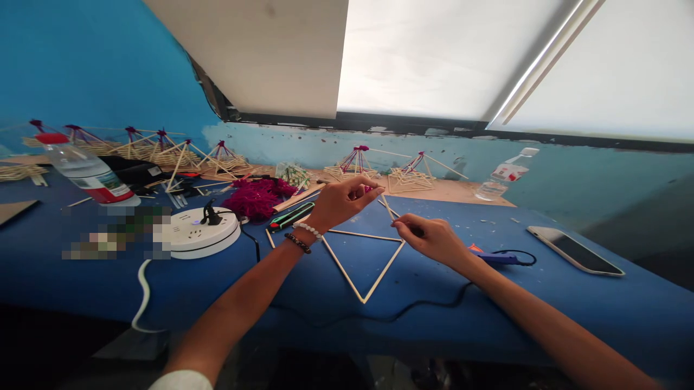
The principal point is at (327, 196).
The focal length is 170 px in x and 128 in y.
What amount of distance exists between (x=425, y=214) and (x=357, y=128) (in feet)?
1.605

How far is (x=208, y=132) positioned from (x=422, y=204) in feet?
3.043

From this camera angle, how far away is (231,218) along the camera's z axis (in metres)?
0.352

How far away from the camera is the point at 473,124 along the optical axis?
655 mm

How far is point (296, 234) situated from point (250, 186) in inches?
9.59

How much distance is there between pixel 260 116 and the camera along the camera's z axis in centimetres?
67.0

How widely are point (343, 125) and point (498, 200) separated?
2.240 ft

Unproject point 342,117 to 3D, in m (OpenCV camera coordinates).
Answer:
(0.057, -0.394, 0.644)

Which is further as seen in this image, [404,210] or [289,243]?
[404,210]

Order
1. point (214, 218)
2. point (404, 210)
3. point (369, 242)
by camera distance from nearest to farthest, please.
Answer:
point (214, 218) → point (369, 242) → point (404, 210)

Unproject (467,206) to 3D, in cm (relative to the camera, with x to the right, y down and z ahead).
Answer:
(46.3, 4.1, 56.8)

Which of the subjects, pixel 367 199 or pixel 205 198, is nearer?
pixel 367 199

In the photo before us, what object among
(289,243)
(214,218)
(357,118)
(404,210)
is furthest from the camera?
(357,118)

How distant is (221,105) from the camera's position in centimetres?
65.2

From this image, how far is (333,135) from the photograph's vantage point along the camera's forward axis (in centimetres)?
70.0

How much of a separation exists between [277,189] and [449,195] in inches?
23.89

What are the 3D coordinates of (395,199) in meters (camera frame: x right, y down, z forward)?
(0.223, 0.012, 0.567)

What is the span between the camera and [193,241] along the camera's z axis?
0.301 metres

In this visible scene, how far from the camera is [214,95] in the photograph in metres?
0.625

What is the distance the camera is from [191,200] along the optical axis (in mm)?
499

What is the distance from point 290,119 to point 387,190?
51.6 centimetres

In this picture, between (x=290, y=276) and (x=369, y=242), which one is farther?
(x=369, y=242)

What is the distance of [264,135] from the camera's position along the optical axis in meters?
0.723
